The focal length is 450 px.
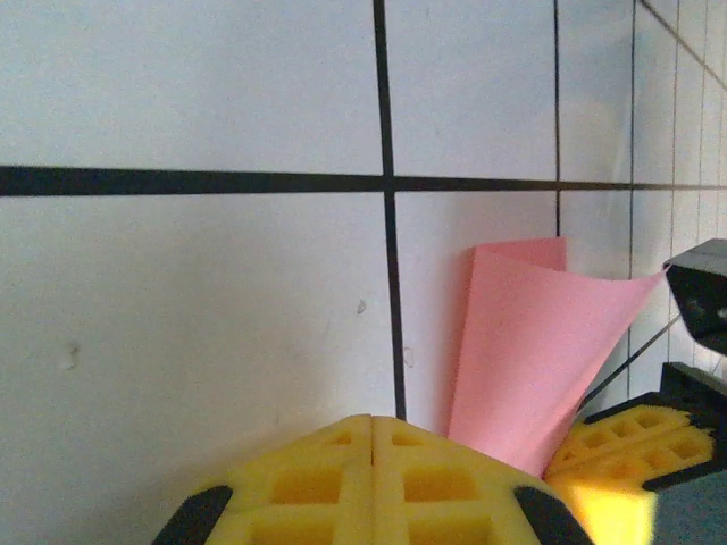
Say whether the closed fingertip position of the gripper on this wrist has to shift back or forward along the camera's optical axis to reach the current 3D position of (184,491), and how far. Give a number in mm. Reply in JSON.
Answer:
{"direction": "back", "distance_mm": 18}

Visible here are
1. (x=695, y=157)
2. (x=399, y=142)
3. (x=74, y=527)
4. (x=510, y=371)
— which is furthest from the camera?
(x=695, y=157)

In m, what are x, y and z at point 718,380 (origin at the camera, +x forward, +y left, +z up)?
(0.198, -0.159, -0.047)

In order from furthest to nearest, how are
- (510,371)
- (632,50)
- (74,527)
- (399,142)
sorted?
(632,50)
(510,371)
(399,142)
(74,527)

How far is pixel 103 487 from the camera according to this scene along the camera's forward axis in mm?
67

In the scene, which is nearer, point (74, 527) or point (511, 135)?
point (74, 527)

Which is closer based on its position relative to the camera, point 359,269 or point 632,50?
point 359,269

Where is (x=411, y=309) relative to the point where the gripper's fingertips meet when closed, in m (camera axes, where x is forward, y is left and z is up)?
(0.022, -0.012, 0.025)

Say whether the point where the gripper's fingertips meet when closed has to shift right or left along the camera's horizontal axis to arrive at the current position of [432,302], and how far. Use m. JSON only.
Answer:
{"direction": "right", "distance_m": 0.018}

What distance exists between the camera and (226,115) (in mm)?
78

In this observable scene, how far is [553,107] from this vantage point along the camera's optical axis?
0.170 meters

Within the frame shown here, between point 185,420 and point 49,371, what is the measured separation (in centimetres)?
2.2

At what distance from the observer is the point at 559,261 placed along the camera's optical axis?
0.180 meters

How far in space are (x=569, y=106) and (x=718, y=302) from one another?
9.6 cm

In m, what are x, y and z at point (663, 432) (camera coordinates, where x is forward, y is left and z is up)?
(0.176, -0.120, -0.062)

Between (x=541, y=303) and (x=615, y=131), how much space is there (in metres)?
0.141

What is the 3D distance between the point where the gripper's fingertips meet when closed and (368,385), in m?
0.015

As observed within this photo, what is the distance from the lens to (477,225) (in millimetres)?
136

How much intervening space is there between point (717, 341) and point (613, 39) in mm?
146

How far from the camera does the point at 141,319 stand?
0.070m

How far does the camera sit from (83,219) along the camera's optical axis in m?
0.063

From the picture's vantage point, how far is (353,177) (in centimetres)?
10.0

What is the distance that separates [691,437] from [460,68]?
160mm

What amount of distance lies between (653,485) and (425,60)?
0.158 meters

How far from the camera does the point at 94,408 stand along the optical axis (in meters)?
0.066

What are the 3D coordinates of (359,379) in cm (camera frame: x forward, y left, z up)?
(10.4, 0.0, -2.4)
